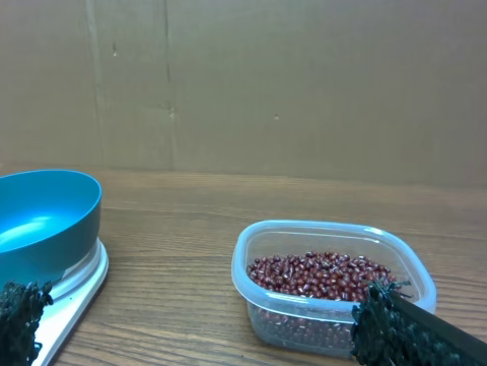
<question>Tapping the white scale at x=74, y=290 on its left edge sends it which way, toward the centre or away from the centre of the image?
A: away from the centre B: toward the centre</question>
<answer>B</answer>
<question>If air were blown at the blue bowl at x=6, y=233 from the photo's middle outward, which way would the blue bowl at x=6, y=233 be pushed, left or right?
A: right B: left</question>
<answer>B</answer>
